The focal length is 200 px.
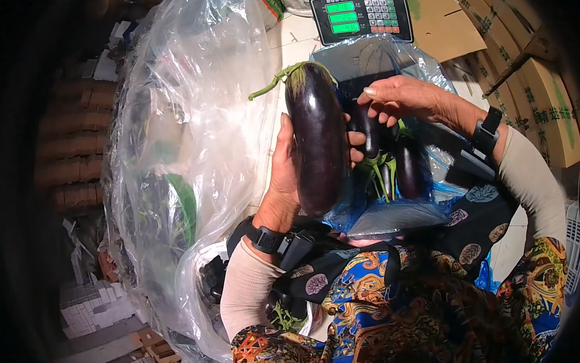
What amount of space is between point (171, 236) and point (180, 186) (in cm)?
22.2

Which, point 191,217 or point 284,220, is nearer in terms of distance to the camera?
point 284,220

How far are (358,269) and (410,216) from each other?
6.35 inches

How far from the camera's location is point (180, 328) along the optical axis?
3.171 ft

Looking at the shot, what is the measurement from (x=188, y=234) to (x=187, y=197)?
158 millimetres

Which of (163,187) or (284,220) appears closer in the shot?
(284,220)

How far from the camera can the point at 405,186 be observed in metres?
0.418

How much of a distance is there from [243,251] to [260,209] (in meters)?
0.070

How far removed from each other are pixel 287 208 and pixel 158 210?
0.795 m

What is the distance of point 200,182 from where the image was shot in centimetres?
75.3

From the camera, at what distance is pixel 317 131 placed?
21.3 centimetres

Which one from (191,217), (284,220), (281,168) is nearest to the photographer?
(281,168)

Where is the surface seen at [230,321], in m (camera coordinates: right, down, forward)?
(-0.095, 0.214, 0.237)

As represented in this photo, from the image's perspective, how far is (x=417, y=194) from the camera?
397mm

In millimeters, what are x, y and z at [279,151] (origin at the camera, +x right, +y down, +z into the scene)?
(-13, -38, 244)

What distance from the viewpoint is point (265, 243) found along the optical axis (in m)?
0.268

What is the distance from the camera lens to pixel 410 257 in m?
0.310

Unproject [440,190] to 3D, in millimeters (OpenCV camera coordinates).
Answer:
(284, 12, 292)

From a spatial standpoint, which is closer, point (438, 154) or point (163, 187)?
point (438, 154)

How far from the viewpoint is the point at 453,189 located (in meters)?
0.267

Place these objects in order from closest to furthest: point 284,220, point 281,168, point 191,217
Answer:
1. point 281,168
2. point 284,220
3. point 191,217

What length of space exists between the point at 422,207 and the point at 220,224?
0.721 meters

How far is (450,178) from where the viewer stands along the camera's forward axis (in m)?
0.273
